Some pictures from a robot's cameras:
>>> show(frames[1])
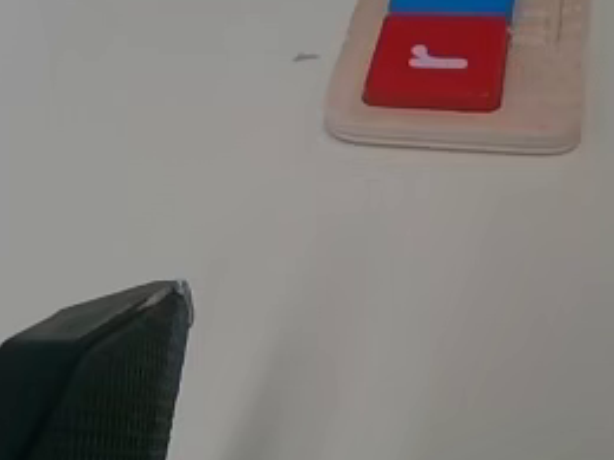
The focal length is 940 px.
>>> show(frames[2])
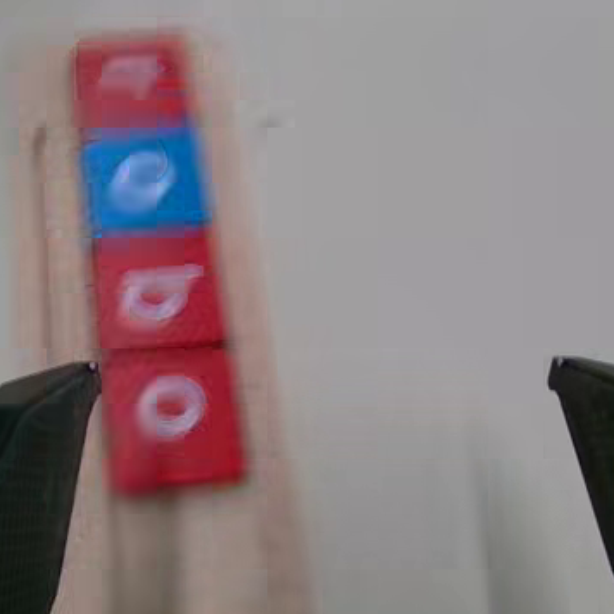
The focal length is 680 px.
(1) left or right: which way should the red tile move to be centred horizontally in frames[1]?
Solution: Left
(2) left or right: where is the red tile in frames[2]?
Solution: Left
